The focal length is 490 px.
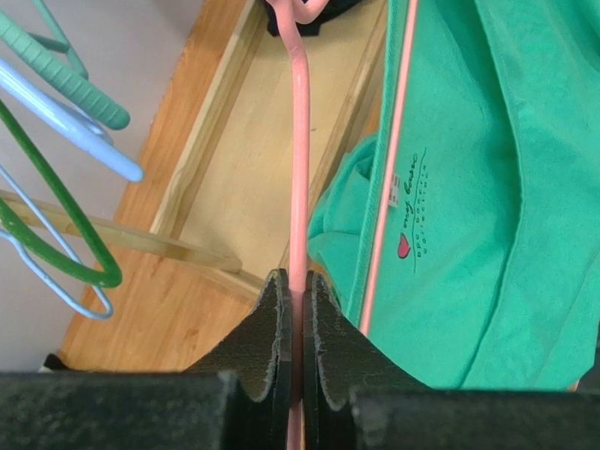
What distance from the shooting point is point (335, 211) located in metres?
0.477

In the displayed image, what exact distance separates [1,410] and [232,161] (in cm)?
70.7

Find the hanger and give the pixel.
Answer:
[299, 150]

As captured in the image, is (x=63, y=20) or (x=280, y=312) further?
(x=63, y=20)

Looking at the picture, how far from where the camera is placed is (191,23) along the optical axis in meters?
0.836

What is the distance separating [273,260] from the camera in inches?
25.95

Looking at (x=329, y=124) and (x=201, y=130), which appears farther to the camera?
(x=201, y=130)

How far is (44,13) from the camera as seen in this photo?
0.614 metres

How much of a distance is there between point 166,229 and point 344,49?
36.5cm

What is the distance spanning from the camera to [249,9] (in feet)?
2.377

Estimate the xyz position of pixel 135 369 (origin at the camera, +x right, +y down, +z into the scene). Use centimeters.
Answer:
(-24.7, 21.7, 72.8)

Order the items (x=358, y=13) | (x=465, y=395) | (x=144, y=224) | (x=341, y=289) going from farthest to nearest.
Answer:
(x=144, y=224) > (x=358, y=13) > (x=341, y=289) > (x=465, y=395)

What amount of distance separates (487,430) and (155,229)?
2.333 feet

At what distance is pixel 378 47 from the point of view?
628mm

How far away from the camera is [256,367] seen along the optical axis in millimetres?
77

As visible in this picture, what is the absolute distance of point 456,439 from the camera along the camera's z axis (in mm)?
31

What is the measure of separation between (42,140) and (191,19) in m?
0.333

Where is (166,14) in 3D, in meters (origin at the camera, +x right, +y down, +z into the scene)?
(-0.218, -0.343, 0.786)
